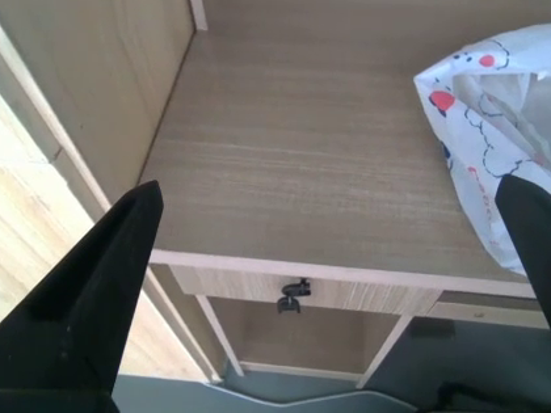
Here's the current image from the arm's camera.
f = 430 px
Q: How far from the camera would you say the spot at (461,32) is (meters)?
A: 0.558 m
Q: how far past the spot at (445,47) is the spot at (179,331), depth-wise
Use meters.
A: 0.104 m
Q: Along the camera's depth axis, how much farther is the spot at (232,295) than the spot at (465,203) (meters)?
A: 0.106 m
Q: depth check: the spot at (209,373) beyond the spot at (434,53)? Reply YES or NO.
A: YES
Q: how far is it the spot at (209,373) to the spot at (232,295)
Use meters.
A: 0.462 m
